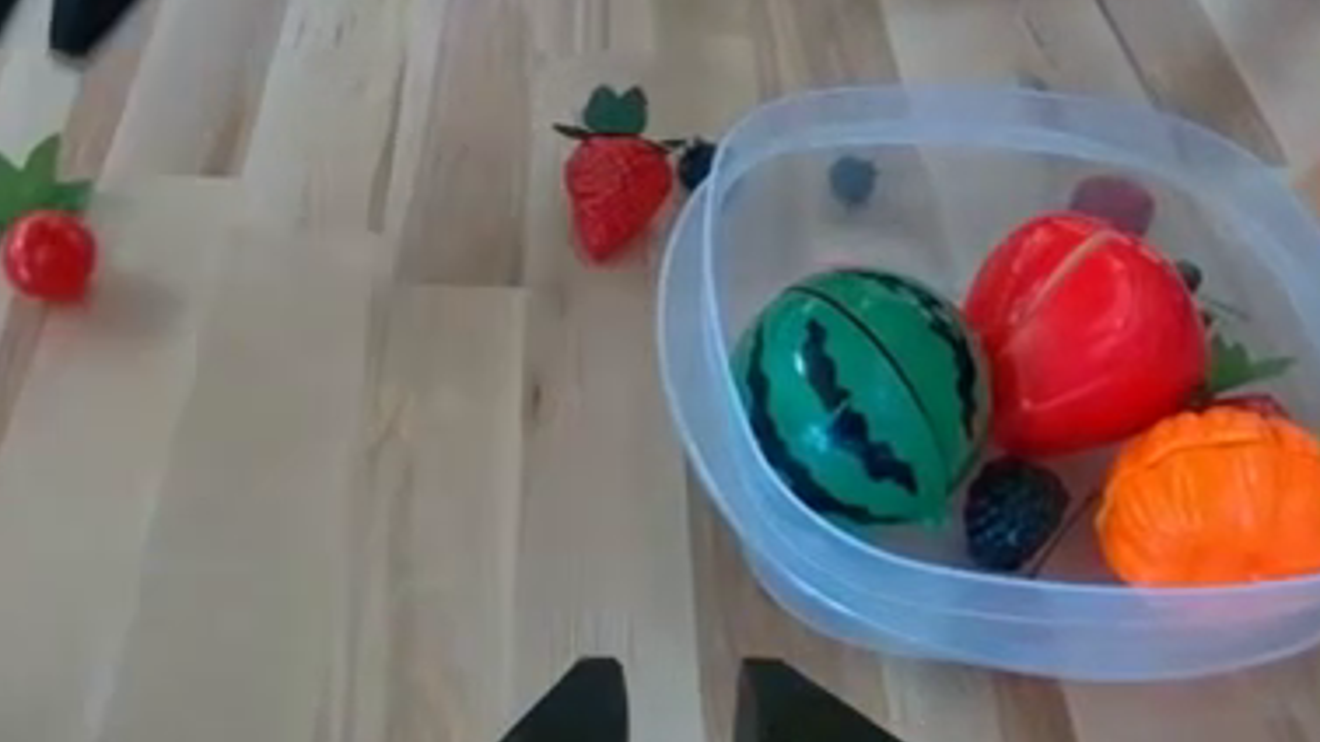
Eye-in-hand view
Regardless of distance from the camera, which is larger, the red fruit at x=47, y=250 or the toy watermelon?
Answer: toy watermelon
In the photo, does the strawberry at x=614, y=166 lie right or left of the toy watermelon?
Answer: left
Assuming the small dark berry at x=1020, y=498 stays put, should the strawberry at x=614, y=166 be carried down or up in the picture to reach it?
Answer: down
